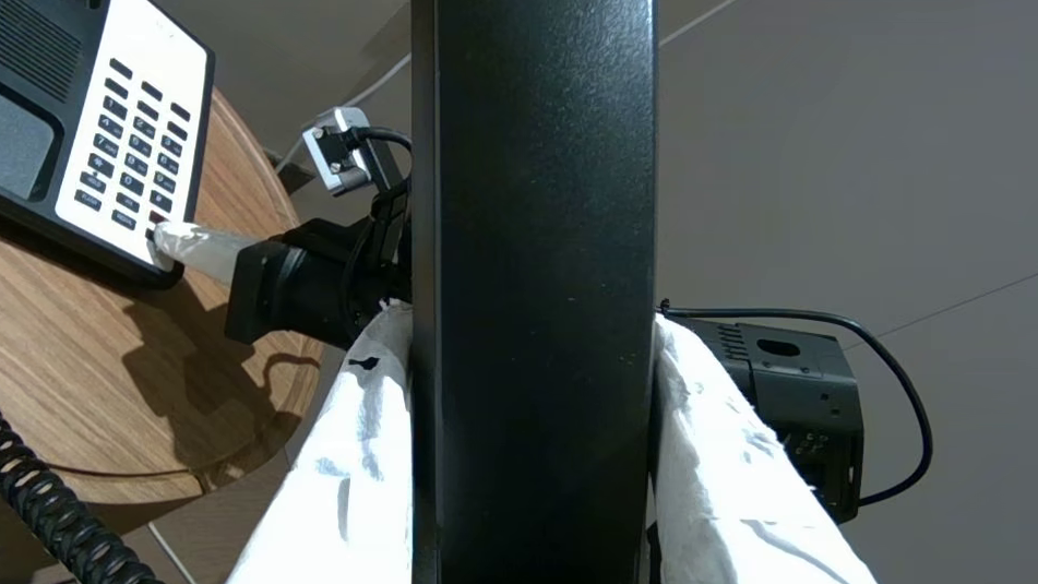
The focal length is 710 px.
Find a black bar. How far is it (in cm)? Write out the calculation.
Position in the image: (534, 48)
Edges: (414, 344), (650, 345)
Size in the image = √((650 - 414)² + (345 - 344)²) = 236 px
Physical size ≈ 3.7 cm
Depth = focal length · physical size / size in the image = 710 · 3.7 / 236 = 11.1 cm
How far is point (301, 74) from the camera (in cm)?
86.6
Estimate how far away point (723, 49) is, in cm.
104.9
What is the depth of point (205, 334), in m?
0.473
